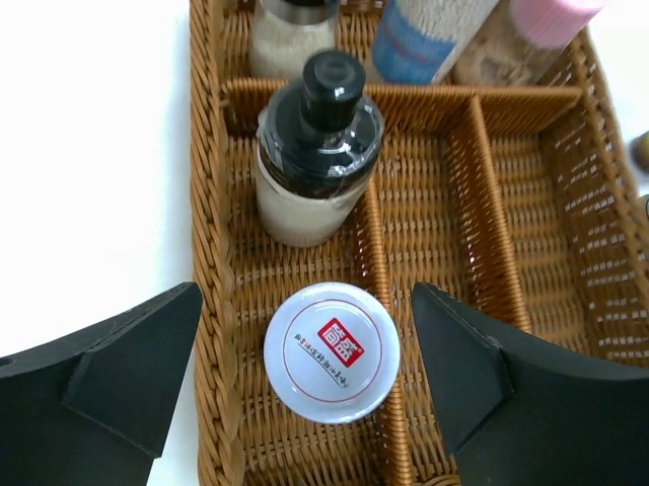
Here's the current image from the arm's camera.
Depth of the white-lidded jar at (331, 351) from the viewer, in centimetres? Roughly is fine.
17 cm
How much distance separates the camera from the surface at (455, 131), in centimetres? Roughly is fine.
30 cm
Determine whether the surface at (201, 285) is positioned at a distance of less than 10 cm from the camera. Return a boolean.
false
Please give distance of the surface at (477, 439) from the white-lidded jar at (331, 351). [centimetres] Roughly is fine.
9 cm
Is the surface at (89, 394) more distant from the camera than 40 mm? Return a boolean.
true
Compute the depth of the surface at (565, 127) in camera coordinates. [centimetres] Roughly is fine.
30 cm
